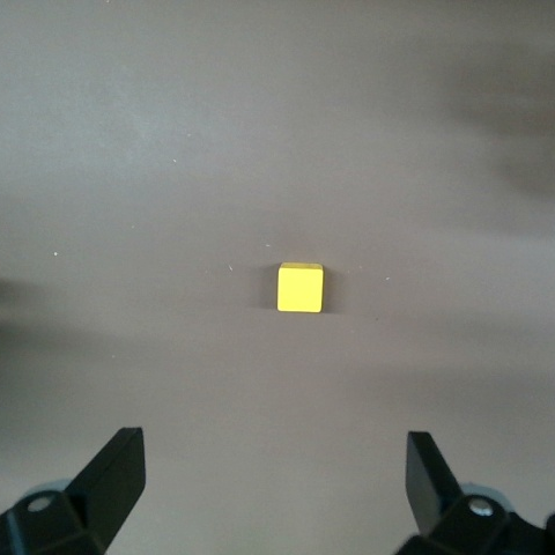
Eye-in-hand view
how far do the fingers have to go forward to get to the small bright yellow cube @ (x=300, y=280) 33.9 cm
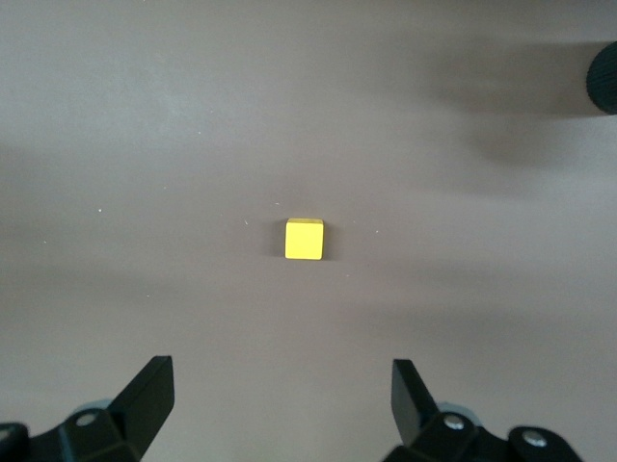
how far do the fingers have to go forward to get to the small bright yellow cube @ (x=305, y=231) 33.7 cm
